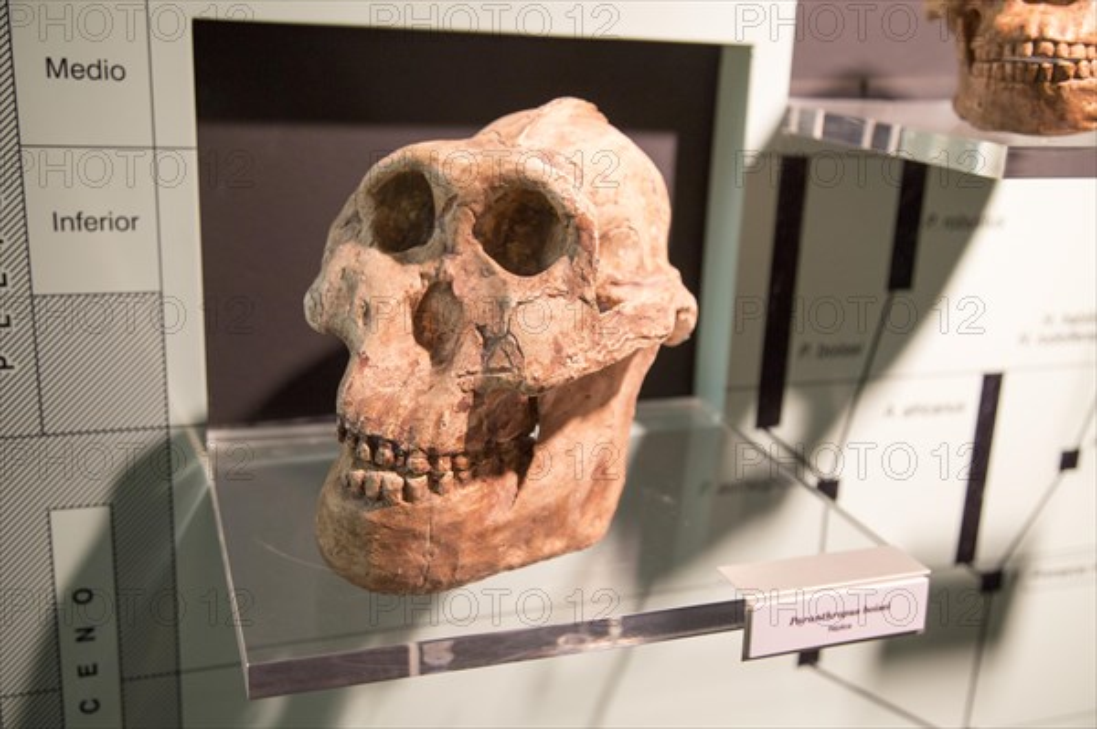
A ruler laid along the white label card located at (829, 600) would read about 0.075 metres.
The picture puts the white label card located at (829, 600) at a depth of 0.769 metres.
